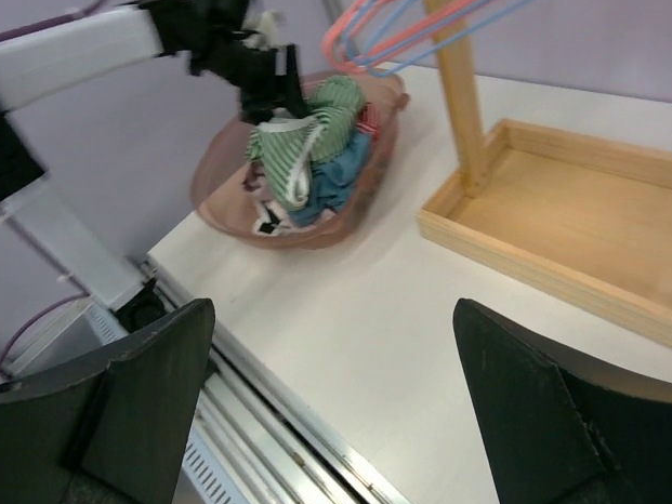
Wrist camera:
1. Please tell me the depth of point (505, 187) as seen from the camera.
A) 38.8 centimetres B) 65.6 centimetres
B
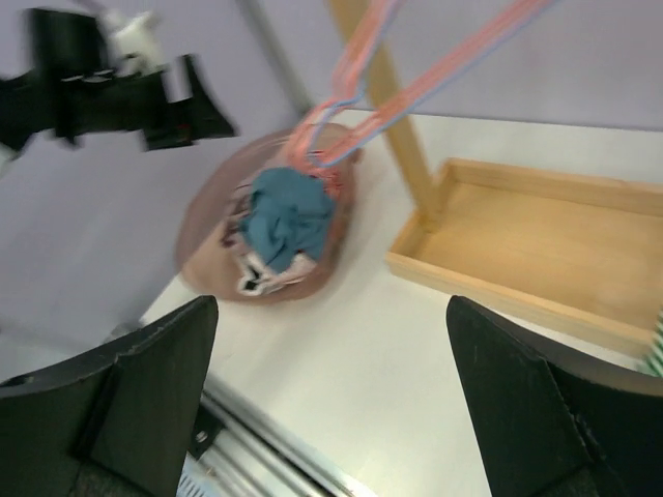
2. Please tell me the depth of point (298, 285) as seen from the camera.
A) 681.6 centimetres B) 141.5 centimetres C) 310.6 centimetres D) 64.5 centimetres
D
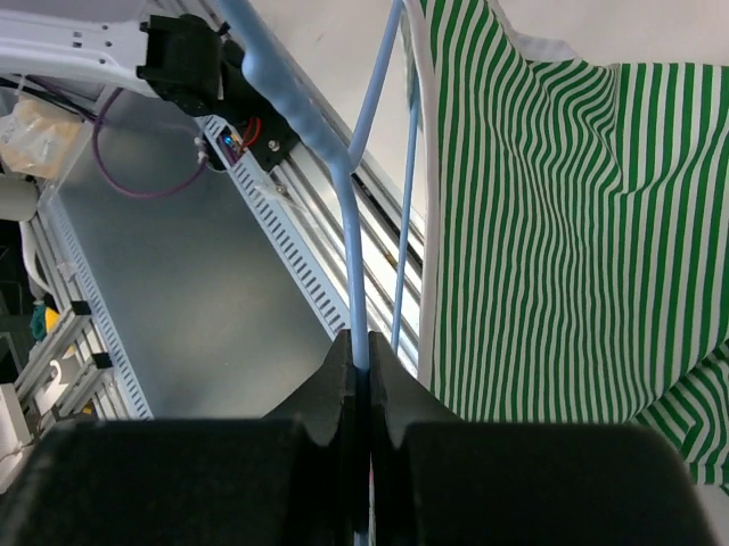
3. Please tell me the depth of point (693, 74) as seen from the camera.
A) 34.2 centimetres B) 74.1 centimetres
A
